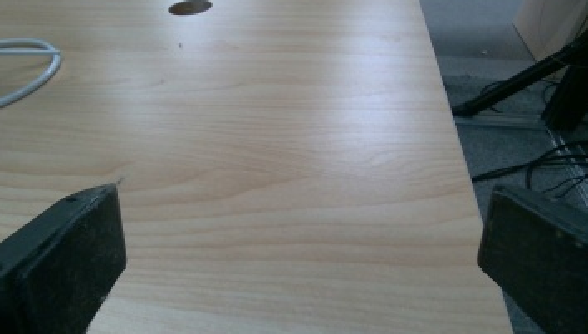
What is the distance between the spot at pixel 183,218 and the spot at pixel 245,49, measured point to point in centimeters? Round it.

19cm

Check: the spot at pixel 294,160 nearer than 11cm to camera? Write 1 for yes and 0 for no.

0

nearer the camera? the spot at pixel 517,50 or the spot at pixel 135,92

the spot at pixel 135,92

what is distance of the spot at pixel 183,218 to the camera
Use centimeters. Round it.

19cm

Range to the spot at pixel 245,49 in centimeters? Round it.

33cm

